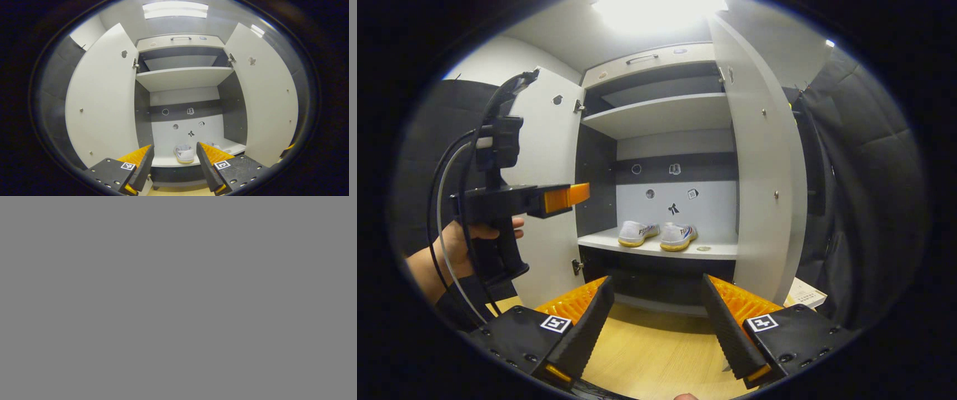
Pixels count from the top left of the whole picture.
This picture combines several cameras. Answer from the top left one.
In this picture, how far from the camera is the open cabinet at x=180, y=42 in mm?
~420 mm
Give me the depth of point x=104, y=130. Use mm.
~160 mm
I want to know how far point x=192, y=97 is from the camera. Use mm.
~625 mm
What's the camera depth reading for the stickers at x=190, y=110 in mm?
~603 mm
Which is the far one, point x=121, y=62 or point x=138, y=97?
Point x=138, y=97
